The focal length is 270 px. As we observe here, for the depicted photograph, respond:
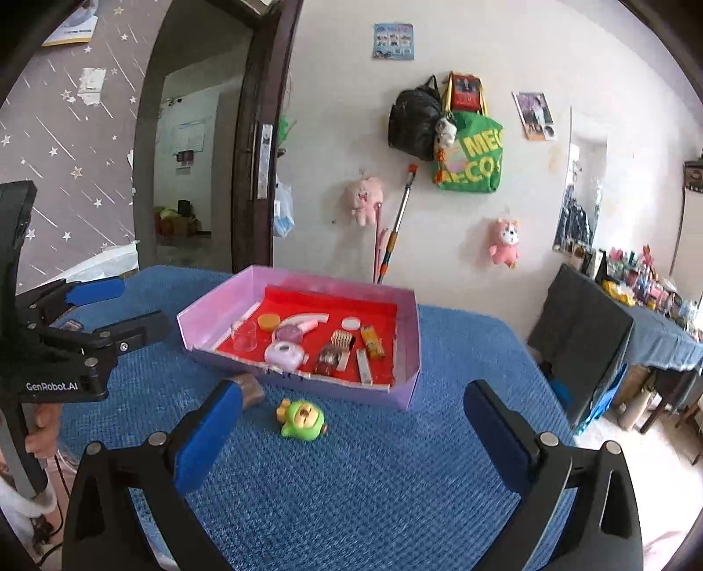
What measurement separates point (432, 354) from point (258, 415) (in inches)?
10.67

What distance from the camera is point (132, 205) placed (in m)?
0.60

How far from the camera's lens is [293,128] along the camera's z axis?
1166 mm

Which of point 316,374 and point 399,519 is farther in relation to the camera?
point 316,374

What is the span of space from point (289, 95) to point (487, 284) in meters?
1.47

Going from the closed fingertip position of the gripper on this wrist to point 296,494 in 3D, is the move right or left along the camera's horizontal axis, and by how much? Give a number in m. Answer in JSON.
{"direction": "left", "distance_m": 0.050}

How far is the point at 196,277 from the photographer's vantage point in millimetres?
578

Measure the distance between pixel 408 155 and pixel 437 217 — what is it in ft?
1.09

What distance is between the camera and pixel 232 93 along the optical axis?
106.2 cm

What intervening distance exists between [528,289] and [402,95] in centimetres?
115.8

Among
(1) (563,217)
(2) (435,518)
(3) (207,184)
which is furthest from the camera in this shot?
(3) (207,184)

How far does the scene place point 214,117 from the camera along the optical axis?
9.592 feet

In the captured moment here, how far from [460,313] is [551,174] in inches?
44.53

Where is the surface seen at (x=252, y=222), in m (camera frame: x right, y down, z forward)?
(-0.309, -0.255, 0.769)

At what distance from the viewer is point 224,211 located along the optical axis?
1.38m

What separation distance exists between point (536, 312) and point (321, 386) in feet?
4.90

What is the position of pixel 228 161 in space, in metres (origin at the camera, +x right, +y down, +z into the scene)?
(-0.692, -0.804, 1.239)

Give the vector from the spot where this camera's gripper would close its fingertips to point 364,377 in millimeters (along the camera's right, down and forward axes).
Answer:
(13, 55, 201)

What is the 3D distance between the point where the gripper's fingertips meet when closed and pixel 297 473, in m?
0.15

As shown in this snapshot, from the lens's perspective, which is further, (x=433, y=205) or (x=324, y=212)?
(x=324, y=212)

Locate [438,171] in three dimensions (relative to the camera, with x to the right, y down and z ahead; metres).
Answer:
(0.364, -0.565, 1.004)

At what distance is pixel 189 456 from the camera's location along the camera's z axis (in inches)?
2.38

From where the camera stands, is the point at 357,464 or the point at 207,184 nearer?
the point at 357,464

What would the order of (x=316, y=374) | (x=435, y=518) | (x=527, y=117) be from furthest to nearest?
(x=527, y=117)
(x=316, y=374)
(x=435, y=518)

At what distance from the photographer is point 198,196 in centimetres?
347.8

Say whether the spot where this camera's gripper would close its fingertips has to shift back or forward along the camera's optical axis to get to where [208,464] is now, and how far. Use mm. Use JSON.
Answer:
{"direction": "back", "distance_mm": 60}

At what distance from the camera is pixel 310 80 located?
1029 mm
